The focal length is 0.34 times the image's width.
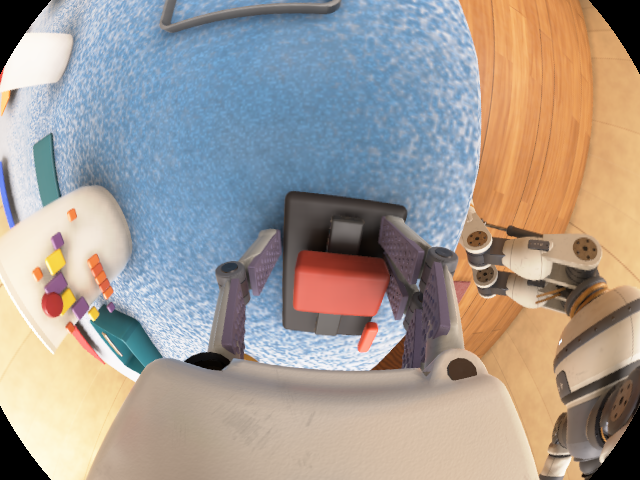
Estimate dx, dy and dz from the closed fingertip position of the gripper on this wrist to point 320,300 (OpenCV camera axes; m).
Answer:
(-0.007, 0.027, -0.003)

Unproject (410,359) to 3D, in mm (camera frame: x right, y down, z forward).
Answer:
(34, 45, 69)

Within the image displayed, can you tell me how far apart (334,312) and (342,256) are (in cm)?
3.6

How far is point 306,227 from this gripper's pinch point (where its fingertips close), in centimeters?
2.4

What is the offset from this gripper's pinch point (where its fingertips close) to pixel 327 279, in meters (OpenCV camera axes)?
(-0.003, 0.013, -0.011)

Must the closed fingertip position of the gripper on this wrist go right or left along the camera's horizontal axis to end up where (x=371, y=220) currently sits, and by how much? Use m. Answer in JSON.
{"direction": "right", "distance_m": 0.025}

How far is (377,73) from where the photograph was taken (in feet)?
0.31

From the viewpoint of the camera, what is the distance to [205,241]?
0.15 m

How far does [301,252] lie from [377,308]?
2.34 inches

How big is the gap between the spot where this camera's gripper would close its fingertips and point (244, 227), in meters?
0.06

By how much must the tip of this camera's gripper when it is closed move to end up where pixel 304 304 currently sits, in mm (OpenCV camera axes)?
(-17, 30, -1)

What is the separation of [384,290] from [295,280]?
0.172 ft

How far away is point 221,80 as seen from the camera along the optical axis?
3.82 inches

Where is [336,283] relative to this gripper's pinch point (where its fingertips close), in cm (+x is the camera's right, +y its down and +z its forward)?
(0.2, 1.5, -1.0)

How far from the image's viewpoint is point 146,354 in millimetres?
227

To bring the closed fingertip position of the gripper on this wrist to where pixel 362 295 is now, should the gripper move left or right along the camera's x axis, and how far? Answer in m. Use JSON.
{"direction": "right", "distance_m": 0.018}

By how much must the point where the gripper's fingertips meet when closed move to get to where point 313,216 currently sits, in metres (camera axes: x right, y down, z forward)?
(-0.011, -0.024, 0.003)

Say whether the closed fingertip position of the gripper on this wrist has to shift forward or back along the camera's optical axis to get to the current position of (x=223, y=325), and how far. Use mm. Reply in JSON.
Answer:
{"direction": "back", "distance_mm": 65}

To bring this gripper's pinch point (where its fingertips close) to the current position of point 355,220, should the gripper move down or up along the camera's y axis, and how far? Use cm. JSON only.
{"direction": "up", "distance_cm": 2.1}

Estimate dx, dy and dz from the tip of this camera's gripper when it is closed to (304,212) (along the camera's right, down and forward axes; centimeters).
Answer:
(-1.7, -2.6, 0.2)
